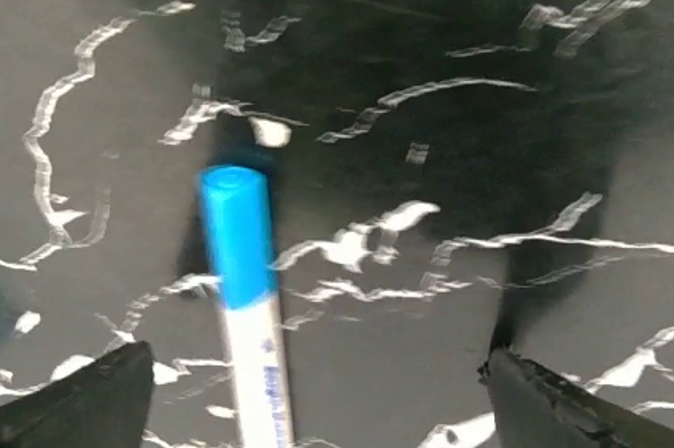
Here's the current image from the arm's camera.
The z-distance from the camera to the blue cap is 0.133 m.
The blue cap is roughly 0.014 m across.
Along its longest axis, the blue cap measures 0.033 m.
